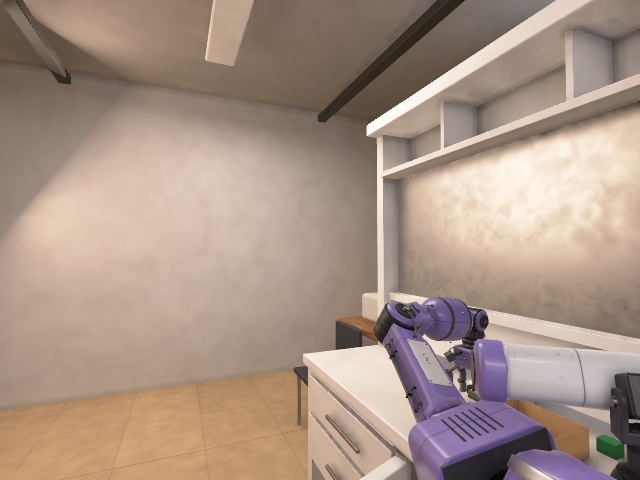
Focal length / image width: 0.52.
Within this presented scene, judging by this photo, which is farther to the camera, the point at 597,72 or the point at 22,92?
the point at 22,92

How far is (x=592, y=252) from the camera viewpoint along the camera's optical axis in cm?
109.9

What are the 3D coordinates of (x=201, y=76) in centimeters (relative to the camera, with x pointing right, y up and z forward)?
(-123.3, 170.2, 360.0)

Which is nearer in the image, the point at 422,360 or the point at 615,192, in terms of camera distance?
the point at 422,360

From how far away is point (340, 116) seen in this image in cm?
466.4

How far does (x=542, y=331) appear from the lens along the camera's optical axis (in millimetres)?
1186

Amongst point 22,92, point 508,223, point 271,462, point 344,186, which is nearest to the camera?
point 508,223

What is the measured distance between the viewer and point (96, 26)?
9.161 ft

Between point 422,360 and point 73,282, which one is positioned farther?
point 73,282

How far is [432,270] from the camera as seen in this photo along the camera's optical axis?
1791 mm

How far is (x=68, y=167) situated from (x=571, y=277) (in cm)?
419.2

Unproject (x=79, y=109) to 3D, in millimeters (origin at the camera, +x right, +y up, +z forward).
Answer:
(-2459, 1334, 3536)

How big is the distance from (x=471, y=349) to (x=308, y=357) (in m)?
1.016

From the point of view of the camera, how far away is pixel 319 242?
4.499 metres

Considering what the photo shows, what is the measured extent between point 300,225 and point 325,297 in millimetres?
993

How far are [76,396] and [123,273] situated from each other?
1.280 m

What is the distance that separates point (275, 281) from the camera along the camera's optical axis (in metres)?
4.264

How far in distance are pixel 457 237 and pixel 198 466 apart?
7.534 feet

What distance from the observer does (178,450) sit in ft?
8.466

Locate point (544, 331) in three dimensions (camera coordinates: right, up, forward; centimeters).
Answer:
(76.6, -31.2, 118.0)

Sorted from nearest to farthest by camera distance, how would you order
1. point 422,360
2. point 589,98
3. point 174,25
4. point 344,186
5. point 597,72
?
1. point 422,360
2. point 589,98
3. point 597,72
4. point 174,25
5. point 344,186

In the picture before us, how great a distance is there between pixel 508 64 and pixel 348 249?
3.478 meters

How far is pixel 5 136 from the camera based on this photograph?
3304 mm
